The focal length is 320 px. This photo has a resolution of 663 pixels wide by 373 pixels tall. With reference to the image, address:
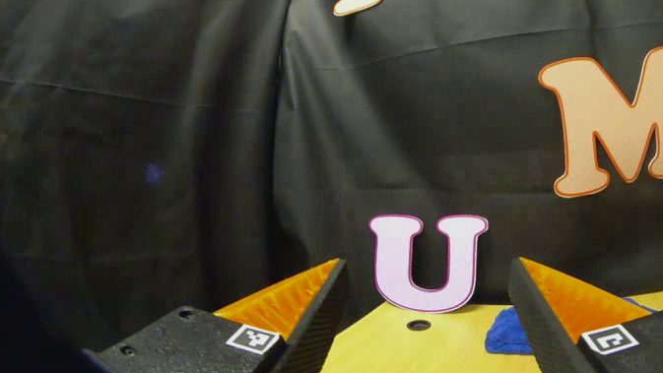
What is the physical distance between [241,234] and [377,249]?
1.187 ft

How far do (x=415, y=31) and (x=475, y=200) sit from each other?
48.7 centimetres

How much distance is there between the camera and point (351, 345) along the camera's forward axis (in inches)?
22.05

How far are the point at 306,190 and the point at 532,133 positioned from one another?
1.939 feet

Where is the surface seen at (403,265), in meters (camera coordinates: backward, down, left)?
(-0.692, 0.208, -0.151)

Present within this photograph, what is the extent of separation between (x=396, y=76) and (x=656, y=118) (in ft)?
1.973

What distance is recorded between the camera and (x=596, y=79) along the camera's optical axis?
390 mm

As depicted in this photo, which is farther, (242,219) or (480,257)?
(242,219)

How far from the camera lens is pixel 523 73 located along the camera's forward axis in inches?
19.72

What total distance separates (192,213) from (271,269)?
0.284 m

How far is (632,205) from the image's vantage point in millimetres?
395

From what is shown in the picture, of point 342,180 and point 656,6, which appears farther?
point 342,180

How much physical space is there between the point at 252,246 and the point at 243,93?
471 mm

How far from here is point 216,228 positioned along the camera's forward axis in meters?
0.781

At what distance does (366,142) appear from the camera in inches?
30.19

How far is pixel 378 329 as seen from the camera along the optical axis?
61.8 centimetres

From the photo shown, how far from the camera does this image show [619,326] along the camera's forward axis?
0.179ft

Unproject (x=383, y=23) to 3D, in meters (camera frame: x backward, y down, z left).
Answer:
(-0.732, -0.493, -0.117)

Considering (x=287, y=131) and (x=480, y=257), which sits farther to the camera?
(x=287, y=131)

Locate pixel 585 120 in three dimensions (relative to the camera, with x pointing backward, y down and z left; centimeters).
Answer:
(-42.0, -11.9, -45.3)

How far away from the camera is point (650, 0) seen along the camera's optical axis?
0.926 feet
